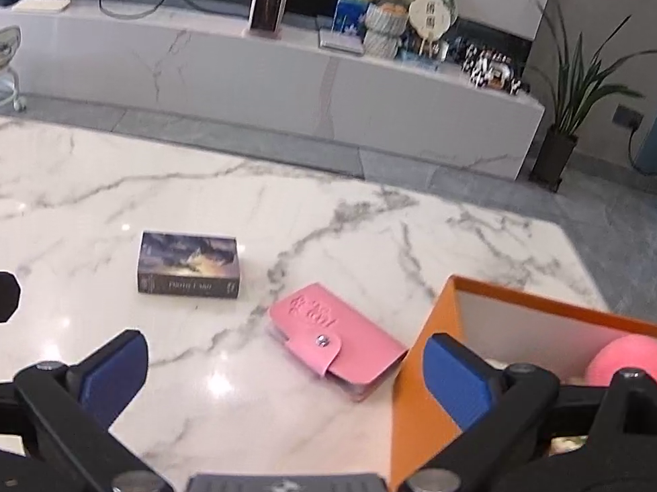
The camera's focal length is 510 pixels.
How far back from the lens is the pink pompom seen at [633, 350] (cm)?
30.1
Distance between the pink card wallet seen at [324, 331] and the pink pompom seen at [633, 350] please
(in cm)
24.6
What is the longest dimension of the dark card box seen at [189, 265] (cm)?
8.7
